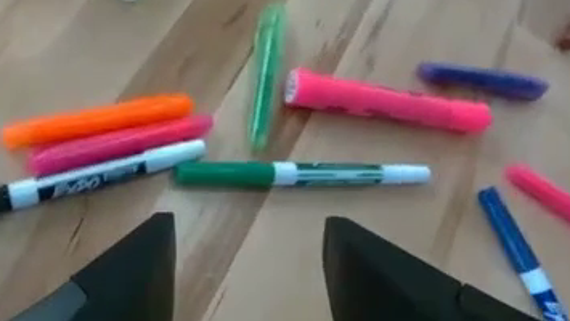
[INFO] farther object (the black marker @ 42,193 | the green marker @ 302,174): green marker
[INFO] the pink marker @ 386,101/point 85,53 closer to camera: point 85,53
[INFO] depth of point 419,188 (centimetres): 29
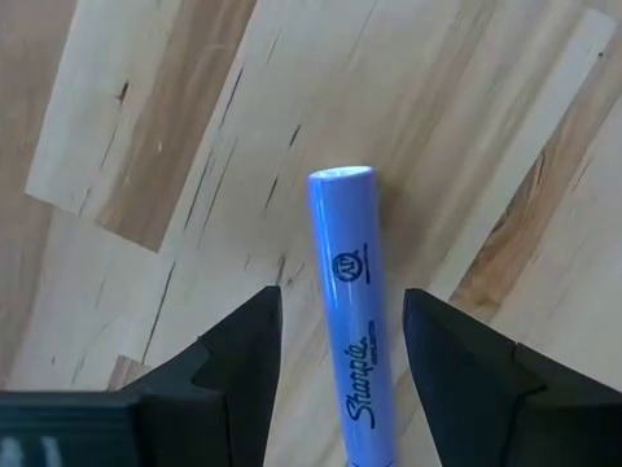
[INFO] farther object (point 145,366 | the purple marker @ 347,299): point 145,366
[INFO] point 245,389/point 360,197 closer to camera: point 245,389
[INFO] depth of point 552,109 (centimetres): 11
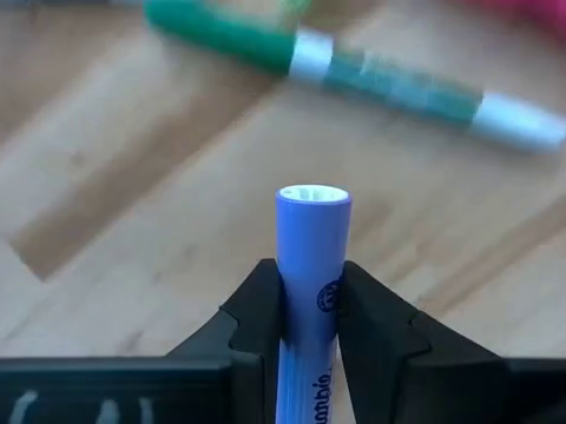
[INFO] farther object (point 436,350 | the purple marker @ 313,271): purple marker @ 313,271
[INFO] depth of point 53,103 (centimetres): 13
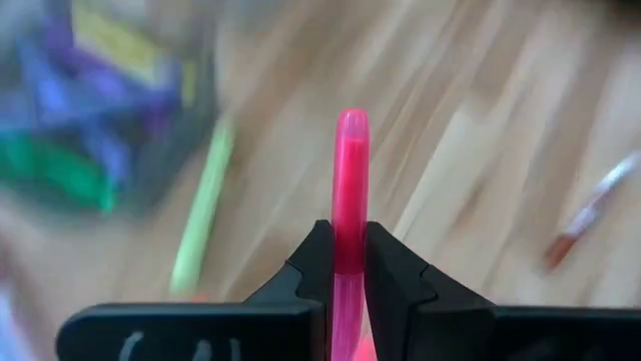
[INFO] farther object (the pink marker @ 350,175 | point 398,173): point 398,173
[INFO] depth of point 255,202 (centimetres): 25
